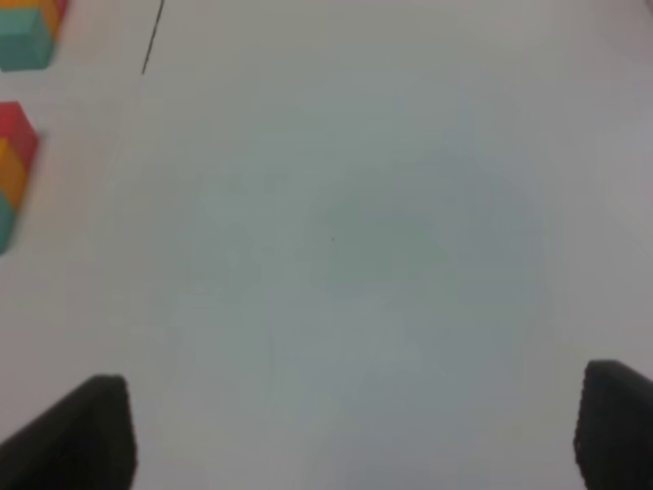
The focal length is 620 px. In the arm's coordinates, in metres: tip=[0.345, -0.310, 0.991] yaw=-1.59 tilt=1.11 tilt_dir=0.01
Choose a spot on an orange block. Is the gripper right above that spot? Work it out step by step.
Orange block: at (12, 168)
Where the gripper would land: below the image
Error right in the image ~ -0.226 m
Error up in the image ~ 0.281 m
Image right, in the arm's axes = (cos(yaw), sin(yaw)) = (cos(-1.59), sin(-1.59)) = (-0.019, -1.000)
Image up, in the arm's axes = (-sin(yaw), cos(yaw)) = (1.000, -0.019)
Move = error right * image right + error up * image up = -0.226 * (-0.019, -1.000) + 0.281 * (1.000, -0.019) = (0.285, 0.221) m
Goal = tip + move = (0.345, -0.310) + (0.285, 0.221) = (0.630, -0.089) m
Distance to move = sqrt(0.285**2 + 0.221**2) = 0.361 m
Lined up (within 0.02 m)? 0.361 >= 0.02, so no
